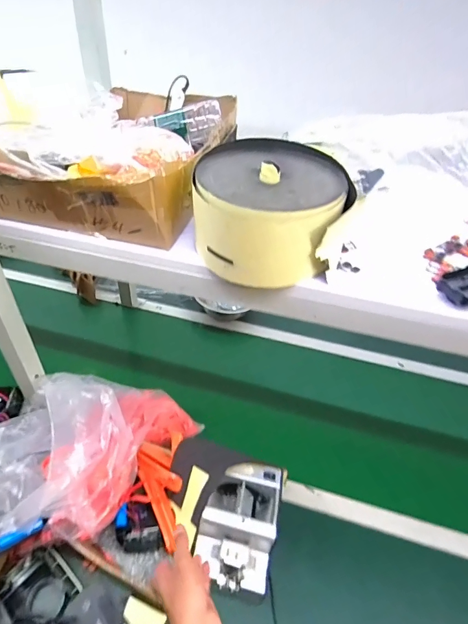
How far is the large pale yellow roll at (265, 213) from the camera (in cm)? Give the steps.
Endpoints: (192, 196), (357, 196)
Real span ≈ 22.2 cm
Span in the image = 357 − 192 = 165 px
Focal length ≈ 370 px
Depth = focal length × real span / span in the image = 370 × 22.2 / 165 = 49.8 cm
